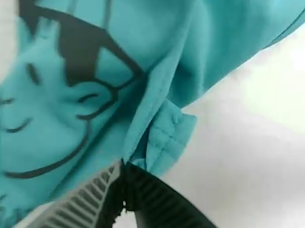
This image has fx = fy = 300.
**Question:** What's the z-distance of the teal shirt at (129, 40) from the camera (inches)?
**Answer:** 5.6 inches.

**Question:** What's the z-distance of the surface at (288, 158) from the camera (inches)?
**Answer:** 7.2 inches.

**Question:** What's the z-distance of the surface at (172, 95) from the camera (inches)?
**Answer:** 6.3 inches.

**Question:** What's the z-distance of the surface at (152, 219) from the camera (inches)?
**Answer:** 3.9 inches.

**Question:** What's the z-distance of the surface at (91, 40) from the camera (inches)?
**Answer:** 5.7 inches.

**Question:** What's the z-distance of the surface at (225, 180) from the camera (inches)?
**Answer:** 7.4 inches.

